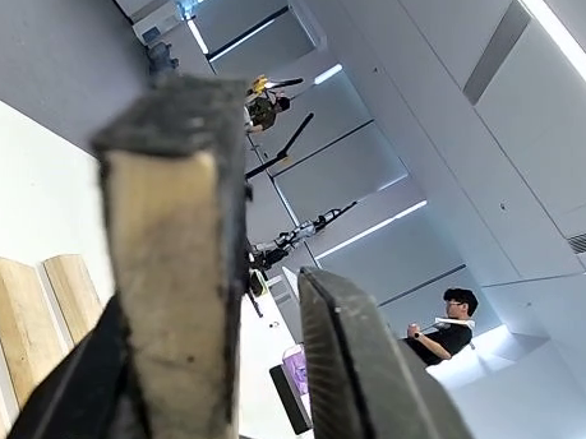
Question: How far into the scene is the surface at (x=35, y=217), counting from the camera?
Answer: 14.7 inches

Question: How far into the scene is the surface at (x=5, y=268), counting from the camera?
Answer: 10.6 inches

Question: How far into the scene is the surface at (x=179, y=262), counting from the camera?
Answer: 2.1 inches

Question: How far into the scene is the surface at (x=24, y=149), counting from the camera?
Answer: 16.6 inches

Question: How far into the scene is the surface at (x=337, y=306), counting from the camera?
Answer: 2.8 inches

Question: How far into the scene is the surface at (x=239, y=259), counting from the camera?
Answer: 2.4 inches

